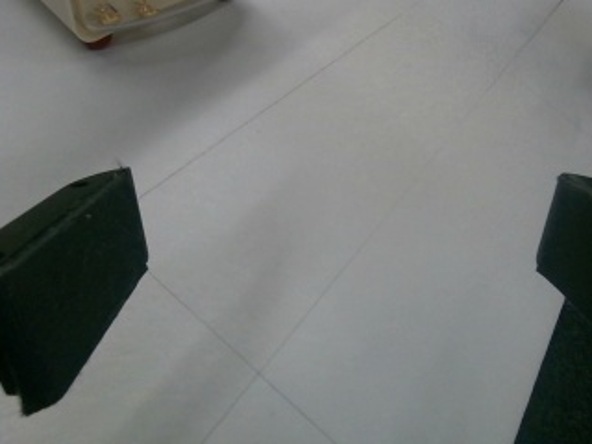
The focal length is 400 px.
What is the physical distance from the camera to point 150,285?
17.0 centimetres

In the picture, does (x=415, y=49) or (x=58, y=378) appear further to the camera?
(x=415, y=49)

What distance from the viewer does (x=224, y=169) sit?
0.206 metres

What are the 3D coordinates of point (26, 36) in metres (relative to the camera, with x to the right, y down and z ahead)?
(-0.141, -0.097, 0.215)

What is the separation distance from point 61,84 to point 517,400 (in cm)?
27.1

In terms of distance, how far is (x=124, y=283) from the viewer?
0.082m

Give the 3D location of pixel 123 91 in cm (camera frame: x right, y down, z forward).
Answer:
(-9.0, -6.8, 21.4)

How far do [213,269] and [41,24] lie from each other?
0.167m

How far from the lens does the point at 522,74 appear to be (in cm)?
32.1

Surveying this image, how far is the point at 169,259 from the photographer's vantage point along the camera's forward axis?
17.7 centimetres

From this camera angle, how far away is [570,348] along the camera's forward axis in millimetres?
206

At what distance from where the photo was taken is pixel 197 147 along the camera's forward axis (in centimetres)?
20.8

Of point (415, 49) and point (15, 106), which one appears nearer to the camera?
point (15, 106)

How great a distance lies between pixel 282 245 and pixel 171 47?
5.44 inches

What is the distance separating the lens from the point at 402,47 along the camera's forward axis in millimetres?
294

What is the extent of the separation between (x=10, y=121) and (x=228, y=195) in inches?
4.12

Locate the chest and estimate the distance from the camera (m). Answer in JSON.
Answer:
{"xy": [130, 17], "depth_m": 0.214}

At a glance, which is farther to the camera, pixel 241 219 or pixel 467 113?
pixel 467 113
